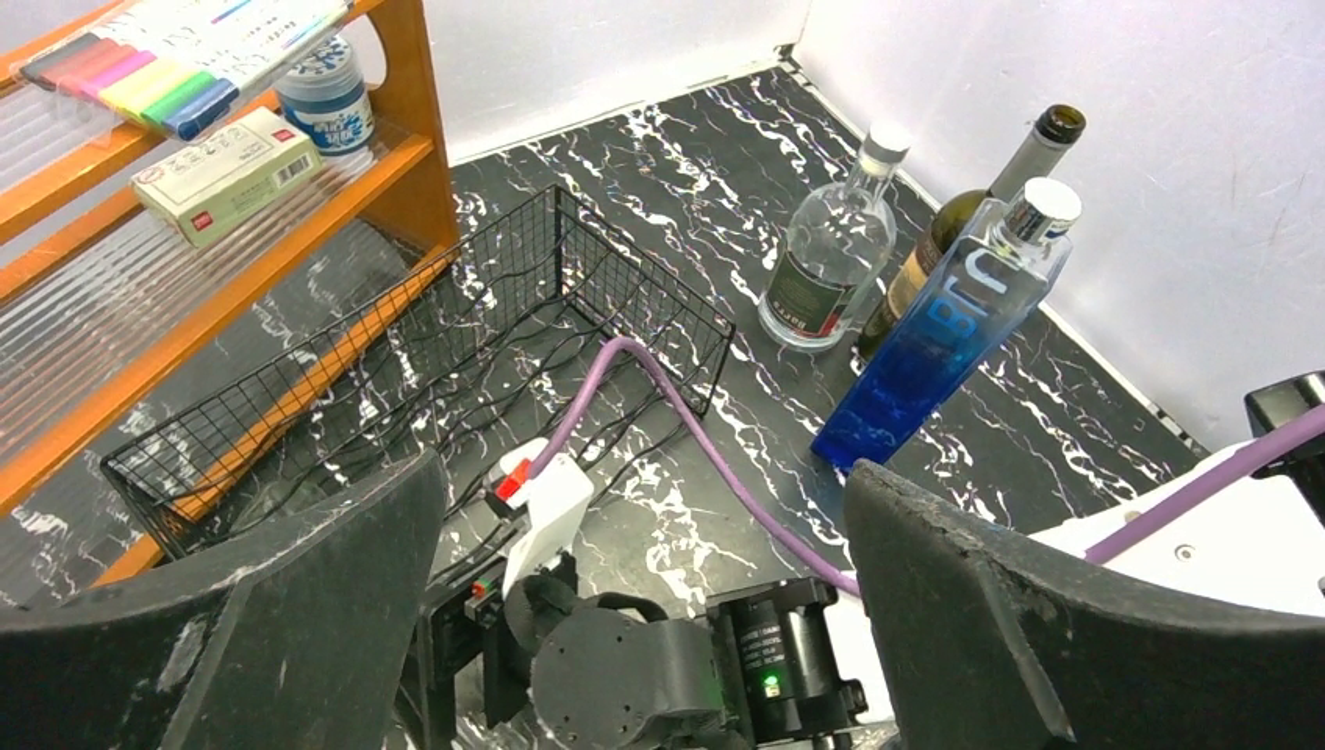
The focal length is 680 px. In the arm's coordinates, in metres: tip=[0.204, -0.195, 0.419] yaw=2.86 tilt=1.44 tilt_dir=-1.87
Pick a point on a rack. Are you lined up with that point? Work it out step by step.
Rack: at (47, 428)
Going straight down, the gripper lands at: (591, 627)
Offset right in the image ≈ -0.331 m
Offset up in the image ≈ 0.129 m
Image right, in the arm's axes = (cos(yaw), sin(yaw)) = (cos(2.86), sin(2.86)) = (-0.961, 0.278)
Image up, in the arm's axes = (-sin(yaw), cos(yaw)) = (-0.278, -0.961)
Move = offset right × image right + offset up × image up = -0.331 × (-0.961, 0.278) + 0.129 × (-0.278, -0.961) = (0.282, -0.216) m
Target = tip + move = (0.204, -0.195) + (0.282, -0.216) = (0.486, -0.411) m
Distance to move = √(0.282² + (-0.216)²) = 0.355 m
Lined up (within 0.02 m)? 0.355 ≥ 0.02, so no
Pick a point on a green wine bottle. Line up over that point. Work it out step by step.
Green wine bottle: at (1060, 125)
Going straight down, the gripper lands at: (591, 627)
Offset right in the image ≈ 0.294 m
Offset up in the image ≈ 0.315 m
Image right, in the arm's axes = (cos(yaw), sin(yaw)) = (cos(2.86), sin(2.86)) = (-0.961, 0.278)
Image up, in the arm's axes = (-sin(yaw), cos(yaw)) = (-0.278, -0.961)
Move = offset right × image right + offset up × image up = 0.294 × (-0.961, 0.278) + 0.315 × (-0.278, -0.961) = (-0.370, -0.221) m
Target = tip + move = (0.204, -0.195) + (-0.370, -0.221) = (-0.166, -0.416) m
Distance to move = √((-0.370)² + (-0.221)²) = 0.431 m
Already lined up (within 0.02 m)? 0.431 ≥ 0.02, so no
